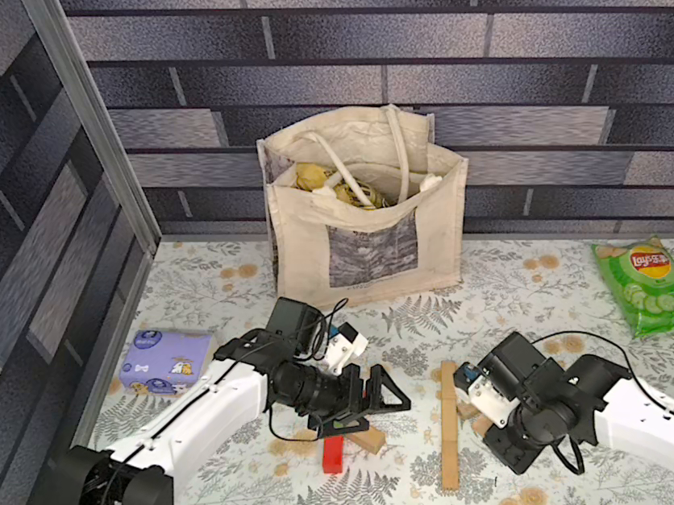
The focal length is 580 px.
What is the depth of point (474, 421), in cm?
97.0
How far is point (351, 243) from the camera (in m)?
0.942
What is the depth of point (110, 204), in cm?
112.5
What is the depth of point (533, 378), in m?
0.649
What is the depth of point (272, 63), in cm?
97.7
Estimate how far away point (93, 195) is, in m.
1.068
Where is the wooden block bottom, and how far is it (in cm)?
(448, 420), 96.5 cm
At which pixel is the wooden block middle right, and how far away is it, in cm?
(451, 450), 93.6 cm
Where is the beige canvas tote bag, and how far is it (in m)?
(360, 199), 0.958 m
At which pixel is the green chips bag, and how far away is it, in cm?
(646, 281), 107.8 cm
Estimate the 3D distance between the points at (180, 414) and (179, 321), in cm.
61.0
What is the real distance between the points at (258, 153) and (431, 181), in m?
0.296
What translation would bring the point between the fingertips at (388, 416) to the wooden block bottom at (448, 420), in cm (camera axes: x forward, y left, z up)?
13.2, -9.7, -3.5
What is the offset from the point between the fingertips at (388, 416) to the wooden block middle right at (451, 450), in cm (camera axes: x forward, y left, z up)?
10.3, -9.8, -7.7
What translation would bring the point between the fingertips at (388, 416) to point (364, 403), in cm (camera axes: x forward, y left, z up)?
-8.8, 2.9, 3.5
